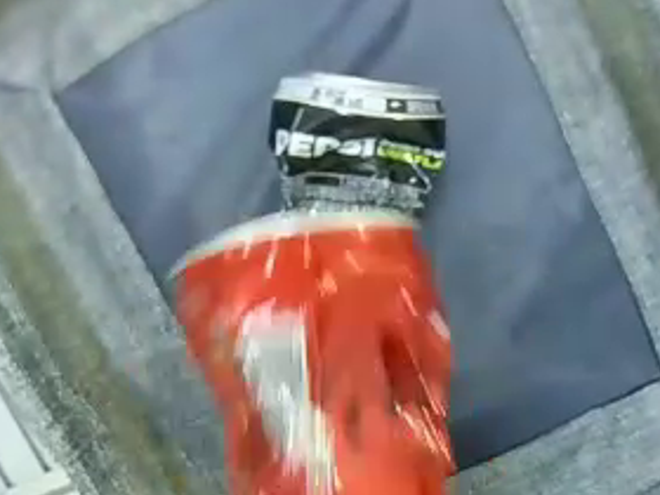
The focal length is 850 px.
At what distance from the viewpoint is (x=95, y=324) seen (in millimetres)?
313

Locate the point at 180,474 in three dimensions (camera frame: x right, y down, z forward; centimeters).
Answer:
(-5.8, 8.7, 31.9)

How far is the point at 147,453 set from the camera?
0.304 m

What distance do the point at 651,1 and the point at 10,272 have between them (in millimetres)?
213

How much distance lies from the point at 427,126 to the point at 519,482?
14.8cm

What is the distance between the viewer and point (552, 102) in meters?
0.301

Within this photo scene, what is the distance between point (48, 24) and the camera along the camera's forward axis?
11.59 inches

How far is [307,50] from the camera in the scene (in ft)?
0.993

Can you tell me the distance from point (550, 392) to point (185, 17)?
0.644 ft

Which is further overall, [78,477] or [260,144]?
[260,144]

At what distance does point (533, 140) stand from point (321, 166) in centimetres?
8.9

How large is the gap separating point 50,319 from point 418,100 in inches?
5.59

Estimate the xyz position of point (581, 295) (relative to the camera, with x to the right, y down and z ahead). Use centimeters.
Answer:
(9.5, 1.7, 31.4)

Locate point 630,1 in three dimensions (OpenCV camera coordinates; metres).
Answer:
(0.092, -0.078, 0.247)

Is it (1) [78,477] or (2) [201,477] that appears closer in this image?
(1) [78,477]

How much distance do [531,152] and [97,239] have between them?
16.3cm

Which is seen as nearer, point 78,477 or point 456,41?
point 78,477

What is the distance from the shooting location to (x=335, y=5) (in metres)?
0.299

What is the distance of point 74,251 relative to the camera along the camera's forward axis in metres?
0.311

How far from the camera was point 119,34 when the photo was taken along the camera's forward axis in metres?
0.301

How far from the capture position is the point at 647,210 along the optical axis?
0.996 ft
